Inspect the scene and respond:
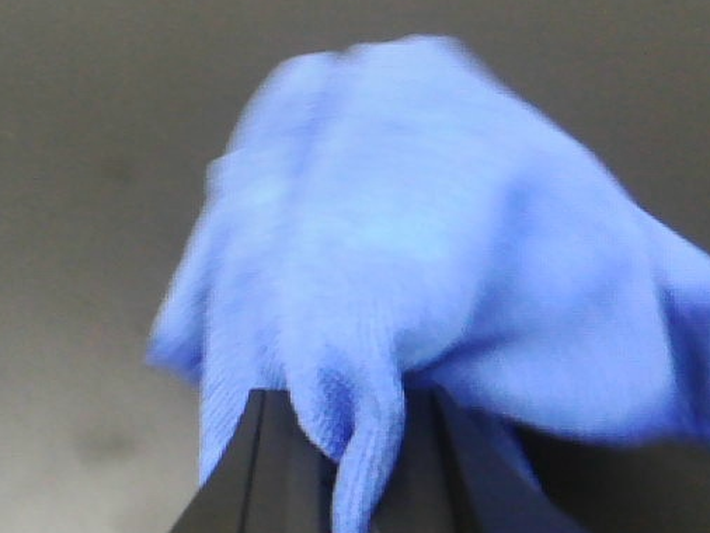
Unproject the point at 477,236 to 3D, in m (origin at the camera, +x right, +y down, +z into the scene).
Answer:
(0.025, -0.006, 0.140)

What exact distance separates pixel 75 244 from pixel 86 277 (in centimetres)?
1.1

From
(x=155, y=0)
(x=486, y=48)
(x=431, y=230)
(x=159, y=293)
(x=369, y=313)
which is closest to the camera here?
(x=369, y=313)

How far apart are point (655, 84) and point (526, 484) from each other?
146mm

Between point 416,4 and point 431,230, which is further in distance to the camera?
point 416,4

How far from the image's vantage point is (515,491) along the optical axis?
0.084 m

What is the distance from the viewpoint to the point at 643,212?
18.1cm

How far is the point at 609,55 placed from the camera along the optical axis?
200 mm

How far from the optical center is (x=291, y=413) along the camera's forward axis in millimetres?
104

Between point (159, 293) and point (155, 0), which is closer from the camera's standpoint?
point (159, 293)

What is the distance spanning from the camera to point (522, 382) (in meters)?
0.146

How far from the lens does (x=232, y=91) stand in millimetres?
209

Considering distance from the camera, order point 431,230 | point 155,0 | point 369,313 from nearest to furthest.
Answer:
point 369,313, point 431,230, point 155,0

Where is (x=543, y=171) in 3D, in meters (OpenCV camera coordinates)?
(0.041, -0.021, 0.152)

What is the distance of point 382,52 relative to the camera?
7.02 inches

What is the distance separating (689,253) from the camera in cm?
17.7

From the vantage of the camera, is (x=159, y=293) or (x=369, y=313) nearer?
(x=369, y=313)

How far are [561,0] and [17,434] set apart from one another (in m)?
0.193

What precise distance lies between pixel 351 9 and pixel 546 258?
0.114 meters

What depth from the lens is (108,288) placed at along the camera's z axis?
0.185 metres

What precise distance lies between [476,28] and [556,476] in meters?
0.130

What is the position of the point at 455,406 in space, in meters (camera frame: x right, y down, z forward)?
(0.015, 0.021, 0.106)

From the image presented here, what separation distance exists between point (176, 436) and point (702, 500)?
0.118 m
